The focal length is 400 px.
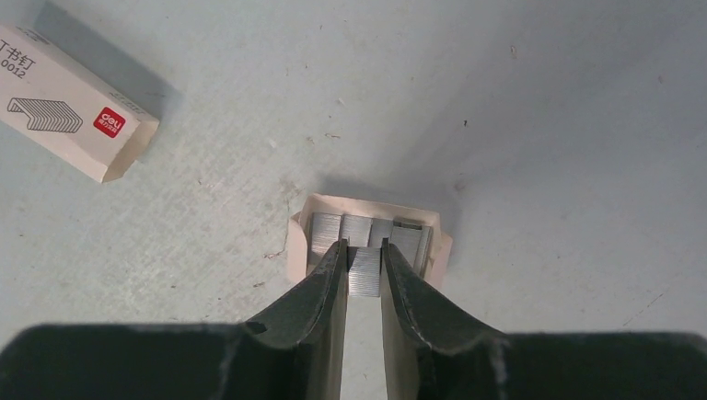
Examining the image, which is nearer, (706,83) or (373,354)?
(706,83)

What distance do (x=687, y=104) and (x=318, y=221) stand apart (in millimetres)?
147

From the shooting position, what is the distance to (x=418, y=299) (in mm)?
90

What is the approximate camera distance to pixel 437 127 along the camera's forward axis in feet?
0.502

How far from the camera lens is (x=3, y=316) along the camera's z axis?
21.1cm

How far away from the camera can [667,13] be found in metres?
0.131

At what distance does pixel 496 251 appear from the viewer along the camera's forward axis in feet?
0.566

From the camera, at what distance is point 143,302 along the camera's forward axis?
0.658 ft

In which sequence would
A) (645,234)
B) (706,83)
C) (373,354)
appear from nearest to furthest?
(706,83)
(645,234)
(373,354)

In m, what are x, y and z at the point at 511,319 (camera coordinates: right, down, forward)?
(0.076, 0.057, 0.186)

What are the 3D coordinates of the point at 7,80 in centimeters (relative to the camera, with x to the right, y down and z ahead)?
(-11.7, -4.0, 13.8)

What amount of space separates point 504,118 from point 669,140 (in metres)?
0.065

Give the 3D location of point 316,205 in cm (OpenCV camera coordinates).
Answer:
(-1.5, 0.2, 16.3)

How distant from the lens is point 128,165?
0.162 metres

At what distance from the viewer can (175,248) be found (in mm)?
186

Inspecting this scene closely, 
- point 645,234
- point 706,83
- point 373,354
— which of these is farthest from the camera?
point 373,354

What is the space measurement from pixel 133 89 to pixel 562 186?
0.573ft

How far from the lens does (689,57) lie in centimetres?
13.5

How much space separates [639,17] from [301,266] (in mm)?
154

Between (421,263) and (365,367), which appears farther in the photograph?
(365,367)

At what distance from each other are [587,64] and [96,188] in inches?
8.07

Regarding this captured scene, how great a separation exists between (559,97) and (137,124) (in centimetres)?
15.4
